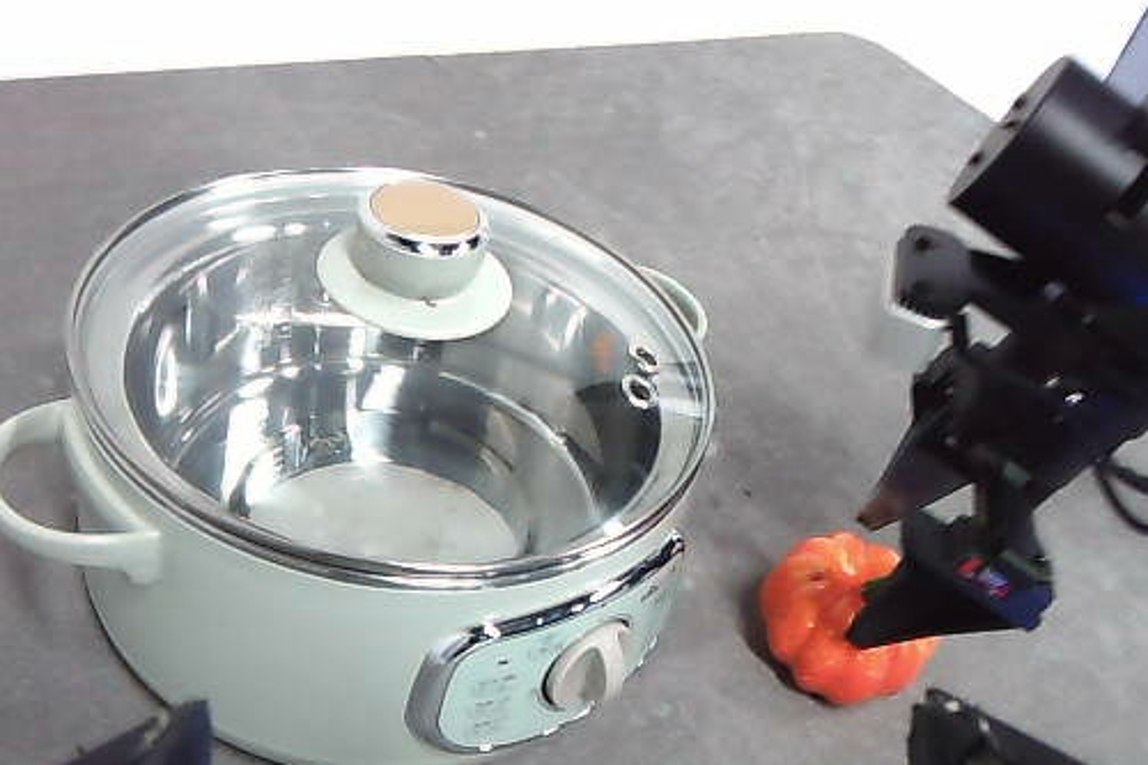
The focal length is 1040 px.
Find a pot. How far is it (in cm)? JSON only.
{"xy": [382, 430], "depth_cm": 52.4}
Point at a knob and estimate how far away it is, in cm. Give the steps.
Location: (586, 676)
Edge pixels: (542, 693), (624, 652)
Apparent size = √((624 - 542)² + (693 - 652)²) = 92 px
True size ≈ 3.3 cm
Distance from the camera = focal length × true size / apparent size = 1040 × 3.3 / 92 = 37.3 cm
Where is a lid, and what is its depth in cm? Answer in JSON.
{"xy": [373, 373], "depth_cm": 50.1}
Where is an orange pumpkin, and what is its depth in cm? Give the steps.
Location: (811, 598)
Edge pixels: (805, 540), (878, 694)
Apparent size = √((878 - 805)² + (694 - 540)²) = 170 px
True size ≈ 7.9 cm
Distance from the camera = focal length × true size / apparent size = 1040 × 7.9 / 170 = 48.3 cm
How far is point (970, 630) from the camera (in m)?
0.43
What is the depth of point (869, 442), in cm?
65.4
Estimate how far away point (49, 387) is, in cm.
53.9
